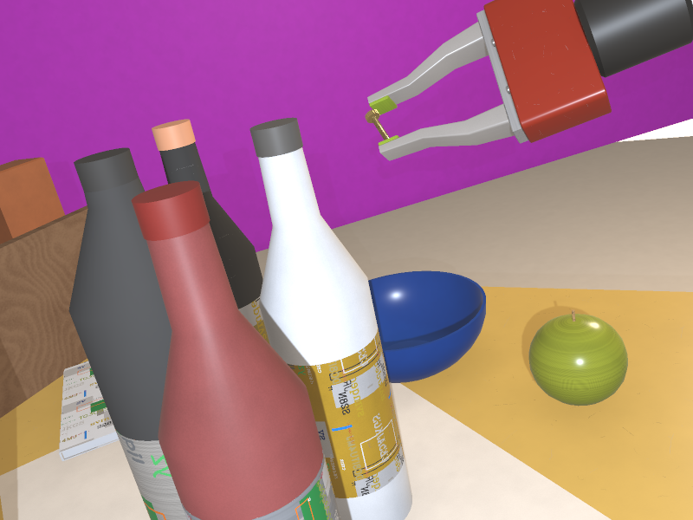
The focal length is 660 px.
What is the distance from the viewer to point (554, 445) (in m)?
0.534

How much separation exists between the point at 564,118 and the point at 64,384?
2.160 feet

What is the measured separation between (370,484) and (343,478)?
0.020m

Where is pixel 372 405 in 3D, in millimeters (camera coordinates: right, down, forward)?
(18, 99, 450)

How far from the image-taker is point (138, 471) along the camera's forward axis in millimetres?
393

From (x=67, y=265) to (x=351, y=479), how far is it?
63.8 centimetres

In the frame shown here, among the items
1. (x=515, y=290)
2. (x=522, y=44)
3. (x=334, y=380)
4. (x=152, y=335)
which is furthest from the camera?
(x=515, y=290)

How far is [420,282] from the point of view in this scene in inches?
29.69

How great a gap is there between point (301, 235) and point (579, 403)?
29.7 cm

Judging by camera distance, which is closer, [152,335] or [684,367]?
[152,335]

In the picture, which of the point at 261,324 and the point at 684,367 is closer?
the point at 261,324

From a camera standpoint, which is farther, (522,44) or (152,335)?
(522,44)

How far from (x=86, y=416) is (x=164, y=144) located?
35.4 cm

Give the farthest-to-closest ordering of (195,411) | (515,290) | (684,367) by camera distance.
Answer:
(515,290) → (684,367) → (195,411)

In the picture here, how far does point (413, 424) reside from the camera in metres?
0.597

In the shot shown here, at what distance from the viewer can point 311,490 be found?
1.056 ft

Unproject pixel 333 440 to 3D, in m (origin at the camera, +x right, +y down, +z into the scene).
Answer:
(-0.009, 0.123, 0.449)

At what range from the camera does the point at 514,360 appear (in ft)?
2.171

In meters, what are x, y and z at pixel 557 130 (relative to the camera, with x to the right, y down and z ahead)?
(0.124, -0.076, 0.389)

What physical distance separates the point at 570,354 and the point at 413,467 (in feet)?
0.520

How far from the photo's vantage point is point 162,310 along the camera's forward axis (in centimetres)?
35.0

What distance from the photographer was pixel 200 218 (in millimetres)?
286

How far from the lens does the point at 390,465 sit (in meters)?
0.472
